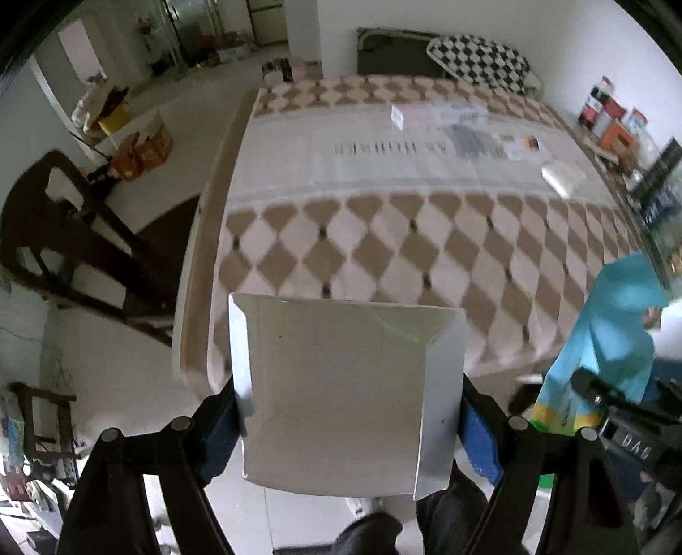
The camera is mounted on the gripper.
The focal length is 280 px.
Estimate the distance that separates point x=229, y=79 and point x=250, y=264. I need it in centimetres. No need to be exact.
290
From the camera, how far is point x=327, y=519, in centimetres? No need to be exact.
71
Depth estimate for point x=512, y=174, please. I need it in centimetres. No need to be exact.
38
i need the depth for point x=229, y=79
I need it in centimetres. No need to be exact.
211
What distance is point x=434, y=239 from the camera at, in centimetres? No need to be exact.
33
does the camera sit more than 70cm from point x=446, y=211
No.
